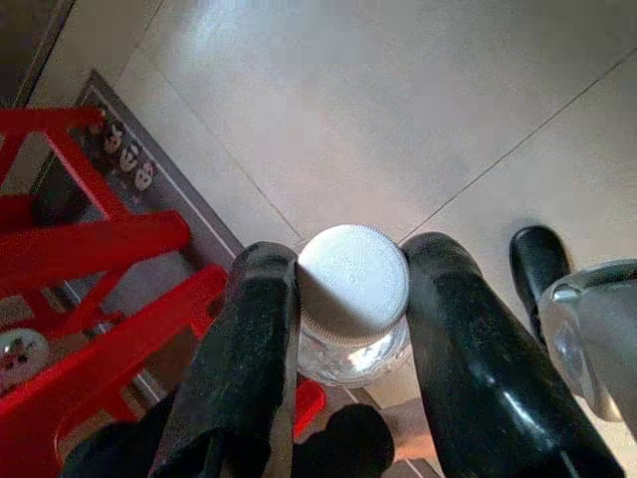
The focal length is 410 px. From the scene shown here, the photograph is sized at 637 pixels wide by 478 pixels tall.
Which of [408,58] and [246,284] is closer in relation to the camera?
[246,284]

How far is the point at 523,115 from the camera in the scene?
0.57 metres

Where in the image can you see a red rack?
(90, 249)

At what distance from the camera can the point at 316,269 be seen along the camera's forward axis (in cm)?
9.1

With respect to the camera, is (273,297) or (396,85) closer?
(273,297)

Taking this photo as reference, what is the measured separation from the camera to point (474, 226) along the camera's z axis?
0.62 metres

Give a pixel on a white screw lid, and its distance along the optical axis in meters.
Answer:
(352,283), 0.089 meters

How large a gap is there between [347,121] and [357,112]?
0.89 inches

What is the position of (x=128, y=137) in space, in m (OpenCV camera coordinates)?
(-0.393, -0.204, 0.840)

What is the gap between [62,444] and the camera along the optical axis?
0.47 m

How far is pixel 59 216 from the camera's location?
3.089ft

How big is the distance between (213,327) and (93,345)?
0.57 meters

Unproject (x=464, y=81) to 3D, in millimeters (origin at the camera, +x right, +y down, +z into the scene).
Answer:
(212, -226, 589)

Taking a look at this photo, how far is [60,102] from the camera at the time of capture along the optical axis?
0.92 meters

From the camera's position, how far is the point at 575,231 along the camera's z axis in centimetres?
57.5

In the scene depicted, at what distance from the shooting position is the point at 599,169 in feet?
1.80

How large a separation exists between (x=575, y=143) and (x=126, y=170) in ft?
2.68

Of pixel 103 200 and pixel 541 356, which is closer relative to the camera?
pixel 541 356

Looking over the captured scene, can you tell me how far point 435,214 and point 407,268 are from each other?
1.895 ft
